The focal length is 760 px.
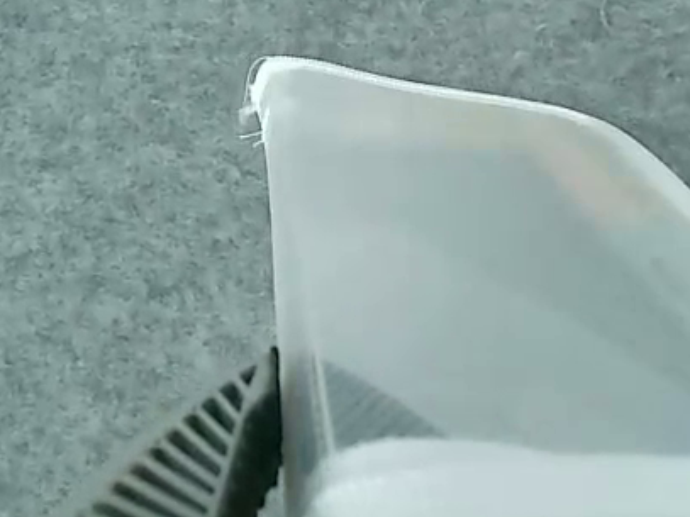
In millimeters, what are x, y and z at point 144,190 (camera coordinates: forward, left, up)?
(278, 72, 24)

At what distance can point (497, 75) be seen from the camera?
293 millimetres

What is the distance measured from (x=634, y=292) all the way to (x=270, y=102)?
0.148 meters

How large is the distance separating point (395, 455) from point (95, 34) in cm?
24.9

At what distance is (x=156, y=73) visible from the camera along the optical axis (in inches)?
11.56

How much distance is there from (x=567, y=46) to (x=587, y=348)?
119 millimetres

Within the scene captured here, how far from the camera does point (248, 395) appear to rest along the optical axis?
0.123 metres

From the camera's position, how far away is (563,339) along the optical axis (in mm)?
256

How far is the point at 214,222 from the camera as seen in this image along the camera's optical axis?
27.4 centimetres

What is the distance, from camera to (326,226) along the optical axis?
25.7cm

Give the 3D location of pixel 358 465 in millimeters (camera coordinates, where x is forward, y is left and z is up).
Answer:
(101, -2, -28)

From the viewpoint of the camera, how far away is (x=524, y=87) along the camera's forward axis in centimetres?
29.0

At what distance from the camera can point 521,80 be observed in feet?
0.957

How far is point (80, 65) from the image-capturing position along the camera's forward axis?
0.968 feet

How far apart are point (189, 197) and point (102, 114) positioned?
4.7 centimetres

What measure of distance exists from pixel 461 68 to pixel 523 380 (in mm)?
123

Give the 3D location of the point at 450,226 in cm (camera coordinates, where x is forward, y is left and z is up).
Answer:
(26.4, -3.6, 1.1)

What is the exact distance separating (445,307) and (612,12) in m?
0.144
